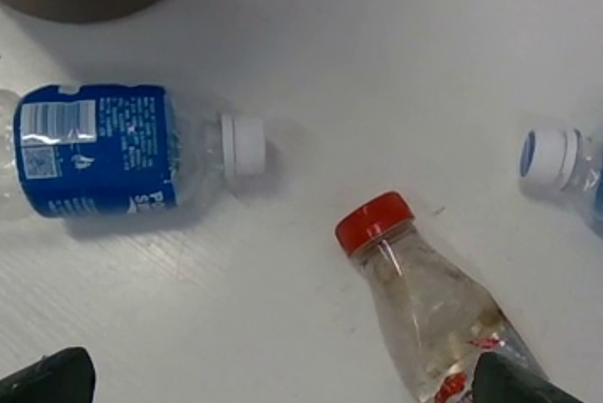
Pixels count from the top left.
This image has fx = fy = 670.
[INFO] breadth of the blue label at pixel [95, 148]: 70 mm
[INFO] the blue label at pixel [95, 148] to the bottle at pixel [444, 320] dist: 185 mm
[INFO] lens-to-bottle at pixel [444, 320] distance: 334 mm
